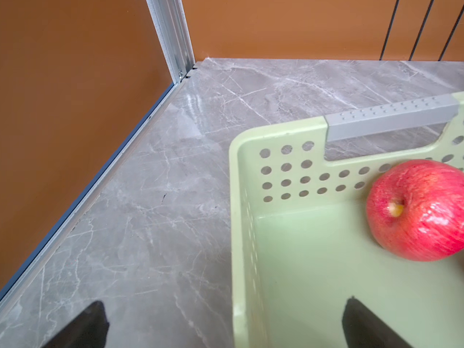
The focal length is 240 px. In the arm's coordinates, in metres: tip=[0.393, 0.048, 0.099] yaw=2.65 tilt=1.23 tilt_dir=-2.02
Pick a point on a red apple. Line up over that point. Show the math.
Red apple: pixel (426, 211)
Where the gripper would land: (228, 318)
Error right in the image ≈ 0.121 m
Error up in the image ≈ 0.060 m
Image right, in the arm's axes = (cos(yaw), sin(yaw)) = (cos(2.65), sin(2.65)) = (-0.882, 0.472)
Image up, in the arm's axes = (-sin(yaw), cos(yaw)) = (-0.472, -0.882)
Move = error right * image right + error up * image up = 0.121 * (-0.882, 0.472) + 0.060 * (-0.472, -0.882) = (-0.135, 0.004) m
Target = tip + move = (0.393, 0.048) + (-0.135, 0.004) = (0.258, 0.052) m
Distance to move = sqrt((-0.135)^2 + 0.004^2) = 0.135 m
Lined up already (within 0.02 m)? 0.135 >= 0.02, so no
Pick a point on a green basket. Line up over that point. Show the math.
Green basket: pixel (307, 257)
Where the gripper would land: (228, 318)
Error right in the image ≈ 0.052 m
Error up in the image ≈ 0.057 m
Image right, in the arm's axes = (cos(yaw), sin(yaw)) = (cos(2.65), sin(2.65)) = (-0.882, 0.472)
Image up, in the arm's axes = (-sin(yaw), cos(yaw)) = (-0.472, -0.882)
Move = error right * image right + error up * image up = 0.052 * (-0.882, 0.472) + 0.057 * (-0.472, -0.882) = (-0.073, -0.026) m
Target = tip + move = (0.393, 0.048) + (-0.073, -0.026) = (0.320, 0.022) m
Distance to move = sqrt((-0.073)^2 + (-0.026)^2) = 0.077 m
Lined up already (within 0.02 m)? 0.077 >= 0.02, so no
